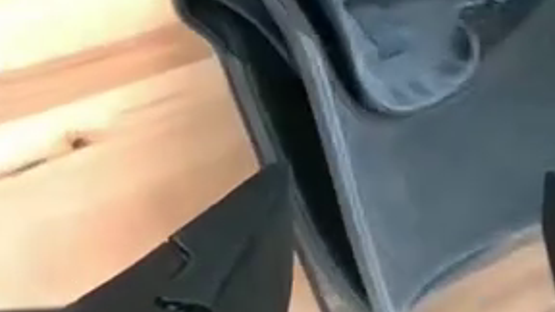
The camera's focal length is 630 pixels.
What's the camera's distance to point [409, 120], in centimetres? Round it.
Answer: ~25 centimetres
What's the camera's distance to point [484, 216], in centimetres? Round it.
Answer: ~26 centimetres
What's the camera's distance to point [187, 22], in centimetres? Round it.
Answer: ~19 centimetres
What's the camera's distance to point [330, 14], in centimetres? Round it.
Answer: ~18 centimetres
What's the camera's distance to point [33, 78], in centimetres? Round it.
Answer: ~29 centimetres
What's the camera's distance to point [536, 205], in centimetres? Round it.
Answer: ~27 centimetres
